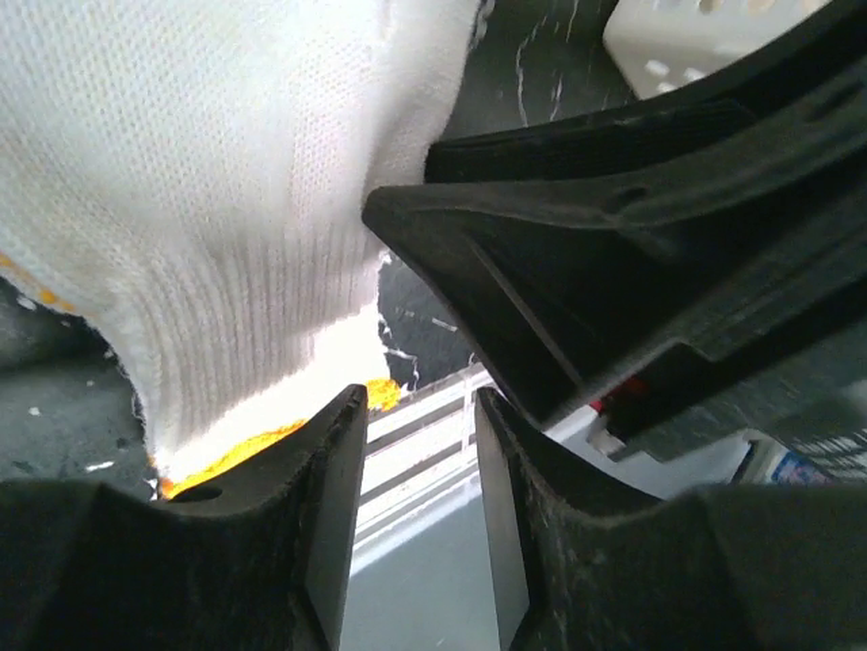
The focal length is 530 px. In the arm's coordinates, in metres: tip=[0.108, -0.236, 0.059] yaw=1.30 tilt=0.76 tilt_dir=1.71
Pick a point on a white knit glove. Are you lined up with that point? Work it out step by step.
White knit glove: at (197, 148)
Where the gripper would land, going straight down: (343, 336)
Offset right in the image ~ -0.034 m
Offset up in the image ~ 0.067 m
Image right, in the arm's axes = (cos(yaw), sin(yaw)) = (cos(1.30), sin(1.30)) = (0.267, 0.964)
Image up, in the arm's axes = (-sin(yaw), cos(yaw)) = (-0.964, 0.267)
Move = offset right * image right + offset up * image up = -0.034 * (0.267, 0.964) + 0.067 * (-0.964, 0.267) = (-0.074, -0.015) m
Goal = tip + move = (0.108, -0.236) + (-0.074, -0.015) = (0.034, -0.251) m
Distance to move = sqrt((-0.074)**2 + (-0.015)**2) = 0.076 m
Lined up (within 0.02 m)? 0.076 >= 0.02, so no
